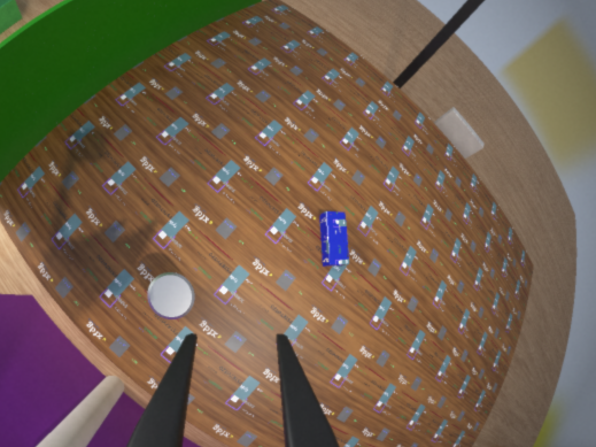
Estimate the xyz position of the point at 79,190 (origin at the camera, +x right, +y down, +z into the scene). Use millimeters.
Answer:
(-418, -59, 406)

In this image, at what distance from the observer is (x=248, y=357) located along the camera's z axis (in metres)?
0.46

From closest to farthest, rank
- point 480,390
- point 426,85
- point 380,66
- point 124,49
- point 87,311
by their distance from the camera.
point 87,311 < point 124,49 < point 480,390 < point 380,66 < point 426,85

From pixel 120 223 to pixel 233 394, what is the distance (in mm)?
384

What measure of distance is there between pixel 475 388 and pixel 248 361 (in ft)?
2.52

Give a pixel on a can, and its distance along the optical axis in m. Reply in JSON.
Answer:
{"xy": [170, 295], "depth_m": 0.331}

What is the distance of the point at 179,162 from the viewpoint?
497mm

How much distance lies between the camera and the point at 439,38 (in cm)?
107.4

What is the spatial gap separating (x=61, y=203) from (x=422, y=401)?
95.8cm

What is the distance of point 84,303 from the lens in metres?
0.37

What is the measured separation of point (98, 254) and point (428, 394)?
84.6 cm

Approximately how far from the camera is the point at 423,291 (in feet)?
2.11

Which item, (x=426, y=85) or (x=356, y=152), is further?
(x=426, y=85)

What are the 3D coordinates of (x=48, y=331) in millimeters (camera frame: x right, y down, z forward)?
(-889, 431, 653)

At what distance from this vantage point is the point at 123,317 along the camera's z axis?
1.292 ft

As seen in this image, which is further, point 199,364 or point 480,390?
point 480,390

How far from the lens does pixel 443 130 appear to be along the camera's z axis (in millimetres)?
1296

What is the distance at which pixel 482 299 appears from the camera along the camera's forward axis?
739 mm

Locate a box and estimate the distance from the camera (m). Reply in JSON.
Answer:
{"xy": [334, 239], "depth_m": 0.545}
